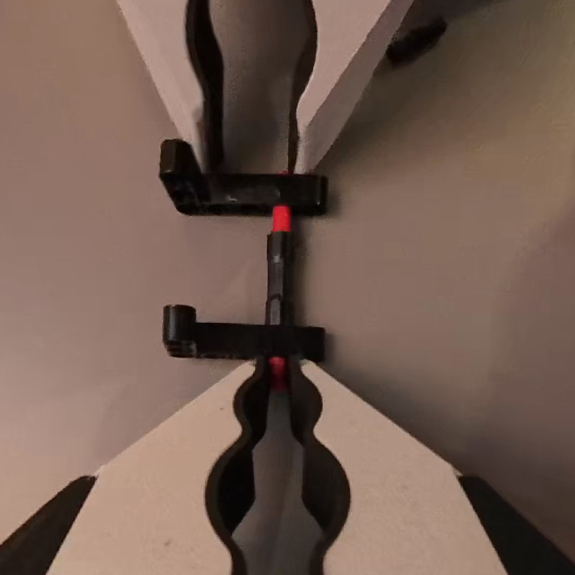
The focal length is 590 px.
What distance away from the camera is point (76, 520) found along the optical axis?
80 millimetres

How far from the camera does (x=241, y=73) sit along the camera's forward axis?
178 millimetres

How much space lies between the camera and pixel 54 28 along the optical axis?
7.15 inches

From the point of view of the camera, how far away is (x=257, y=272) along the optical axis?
0.531 ft

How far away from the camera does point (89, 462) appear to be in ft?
0.481

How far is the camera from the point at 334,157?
172 mm

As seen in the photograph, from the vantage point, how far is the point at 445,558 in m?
0.074

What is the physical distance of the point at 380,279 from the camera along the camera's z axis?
0.162 metres
